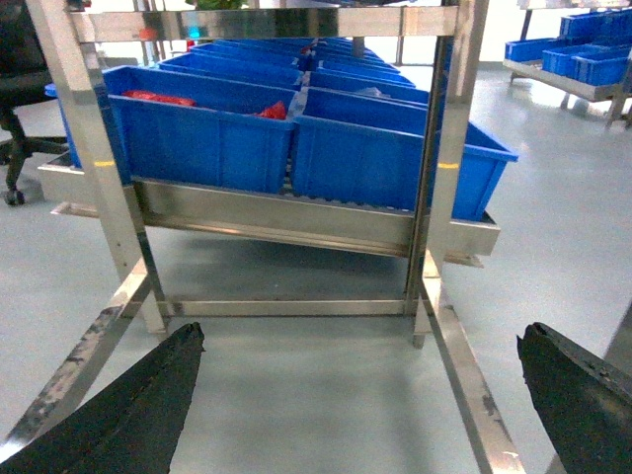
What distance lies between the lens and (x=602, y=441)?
0.238 ft

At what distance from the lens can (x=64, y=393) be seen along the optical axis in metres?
0.535

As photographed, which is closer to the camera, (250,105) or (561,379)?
(561,379)

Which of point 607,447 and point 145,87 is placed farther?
point 145,87

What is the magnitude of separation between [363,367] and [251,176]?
47.8cm

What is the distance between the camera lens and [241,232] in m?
0.872

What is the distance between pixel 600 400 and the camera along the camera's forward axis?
7.2 cm

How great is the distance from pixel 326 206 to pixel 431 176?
23.0 cm

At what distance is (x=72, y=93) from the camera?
61.5 centimetres

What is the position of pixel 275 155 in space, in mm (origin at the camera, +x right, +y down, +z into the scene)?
(-100, -188, 824)

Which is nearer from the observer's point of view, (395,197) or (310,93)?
(395,197)

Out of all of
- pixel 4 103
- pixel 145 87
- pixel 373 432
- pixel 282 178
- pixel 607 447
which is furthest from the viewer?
pixel 4 103

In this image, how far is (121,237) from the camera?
0.743 meters

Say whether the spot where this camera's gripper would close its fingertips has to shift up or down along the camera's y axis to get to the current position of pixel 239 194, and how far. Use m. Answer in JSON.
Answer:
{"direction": "up", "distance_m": 0.130}

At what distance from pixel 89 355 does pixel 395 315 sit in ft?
2.169

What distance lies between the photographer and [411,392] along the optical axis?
0.789 m

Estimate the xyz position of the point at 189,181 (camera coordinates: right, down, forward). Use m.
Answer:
(-0.292, -0.141, 0.860)

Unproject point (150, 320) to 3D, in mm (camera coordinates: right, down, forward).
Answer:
(-366, 159, 836)

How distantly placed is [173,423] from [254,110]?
109.4 cm

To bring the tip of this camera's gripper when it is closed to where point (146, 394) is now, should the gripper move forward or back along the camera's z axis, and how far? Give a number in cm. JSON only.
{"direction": "back", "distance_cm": 2.4}

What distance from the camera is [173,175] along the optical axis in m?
0.851

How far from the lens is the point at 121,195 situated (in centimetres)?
70.1

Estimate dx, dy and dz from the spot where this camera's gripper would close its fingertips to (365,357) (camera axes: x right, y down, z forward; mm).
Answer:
(86, 224, 765)

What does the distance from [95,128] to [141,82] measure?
19.54 inches

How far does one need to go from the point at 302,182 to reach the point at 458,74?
38.5 centimetres

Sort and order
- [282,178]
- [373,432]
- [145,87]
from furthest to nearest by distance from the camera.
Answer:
1. [145,87]
2. [282,178]
3. [373,432]

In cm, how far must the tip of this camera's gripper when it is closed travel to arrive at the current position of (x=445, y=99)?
61.4
